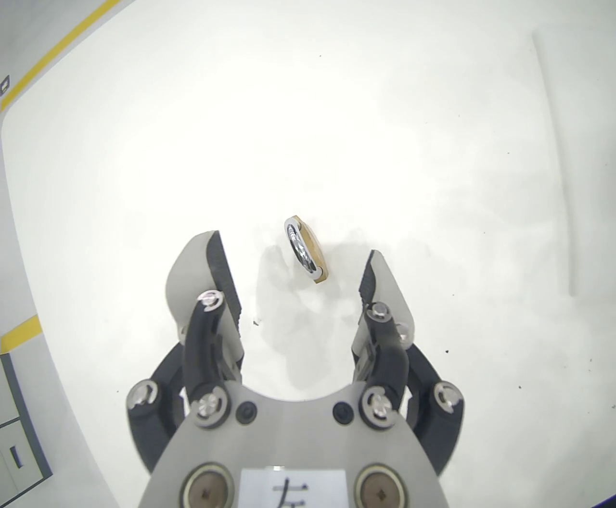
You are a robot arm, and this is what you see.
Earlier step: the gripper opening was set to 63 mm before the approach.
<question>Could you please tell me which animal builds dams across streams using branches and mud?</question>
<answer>The beaver</answer>
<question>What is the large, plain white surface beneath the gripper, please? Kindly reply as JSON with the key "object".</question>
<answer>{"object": "table"}</answer>
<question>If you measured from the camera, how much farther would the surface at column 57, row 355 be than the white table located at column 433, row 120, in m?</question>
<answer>0.066</answer>
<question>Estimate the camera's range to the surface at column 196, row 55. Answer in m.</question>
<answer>0.196</answer>
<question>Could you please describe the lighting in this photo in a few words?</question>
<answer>Bright and fairly even</answer>
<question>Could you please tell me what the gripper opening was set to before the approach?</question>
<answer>The gripper opening was set to 63 mm.</answer>
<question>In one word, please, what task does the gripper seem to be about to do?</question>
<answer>Grasping</answer>
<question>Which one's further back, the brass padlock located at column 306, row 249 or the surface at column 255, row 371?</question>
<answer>surface at column 255, row 371</answer>
